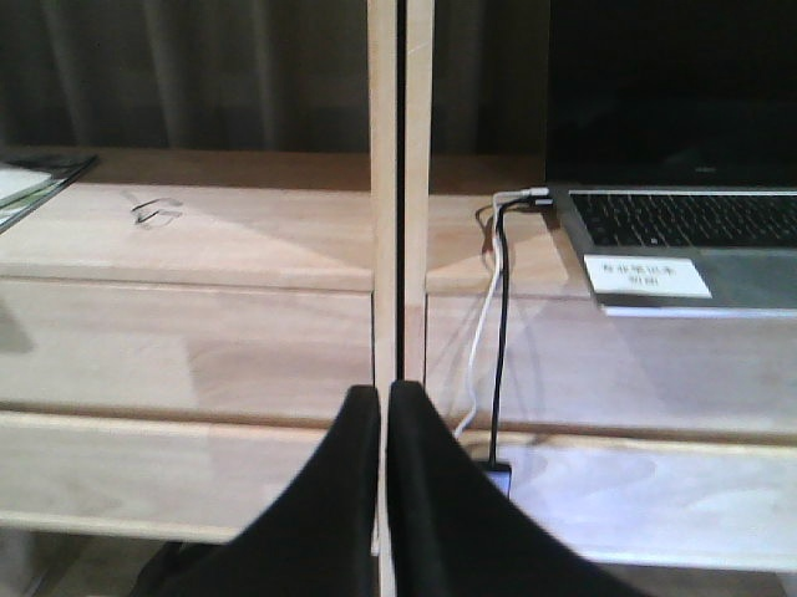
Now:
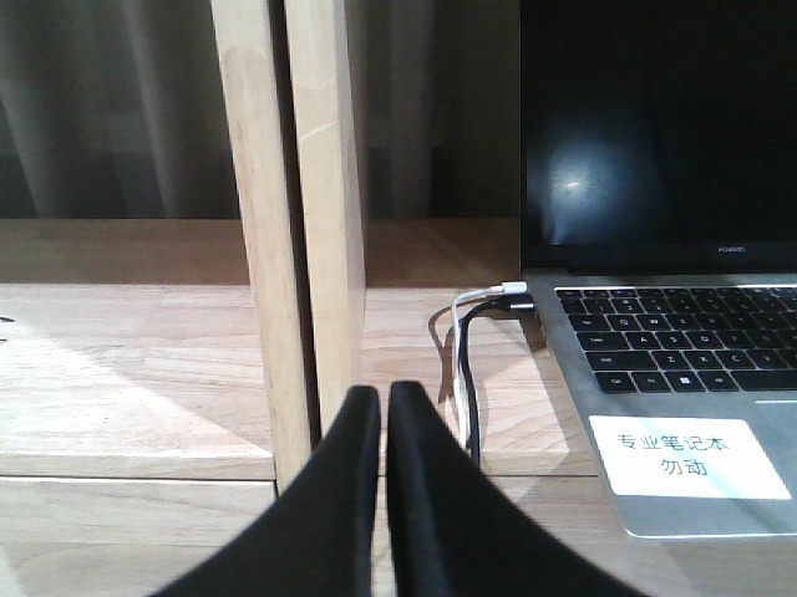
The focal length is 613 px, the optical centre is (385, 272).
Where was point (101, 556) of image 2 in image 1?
[251, 351]
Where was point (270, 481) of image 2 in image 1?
[369, 294]
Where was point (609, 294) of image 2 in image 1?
[609, 196]
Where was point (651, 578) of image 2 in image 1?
[627, 379]
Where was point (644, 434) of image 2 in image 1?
[620, 264]
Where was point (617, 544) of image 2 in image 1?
[601, 349]
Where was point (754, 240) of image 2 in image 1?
[723, 163]
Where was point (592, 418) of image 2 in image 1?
[585, 256]
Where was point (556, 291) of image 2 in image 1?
[569, 194]
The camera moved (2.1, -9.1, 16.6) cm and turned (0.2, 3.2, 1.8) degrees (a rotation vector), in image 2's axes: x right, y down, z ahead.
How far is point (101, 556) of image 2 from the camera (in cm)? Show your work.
In image 1: (251, 351)
Lens distortion: small
Without the rotation = (251, 351) rotated by (-0.2, -3.2, -1.8) degrees = (217, 359)
Parallax in y = 359 - 556 = -197 px
Pixels from centre = 359 - 272 = 87 px
Depth = (focal length * move down - pixels from centre * move ahead) / parallax = (613 * (-9.1) - 87 * 16.6) / (-197) = (-5578.3 - 1444.2) / (-197) = -7022.5 / (-197) = 35.6 cm
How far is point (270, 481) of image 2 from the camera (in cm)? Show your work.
In image 1: (369, 294)
Lens distortion: small
Without the rotation = (369, 294) rotated by (-0.2, -3.2, -1.8) degrees = (335, 297)
Parallax in y = 297 - 481 = -184 px
Pixels from centre = 297 - 272 = 25 px
Depth = (focal length * move down - pixels from centre * move ahead) / parallax = (613 * (-9.1) - 25 * 16.6) / (-184) = (-5578.3 - 415) / (-184) = -5993.3 / (-184) = 32.6 cm
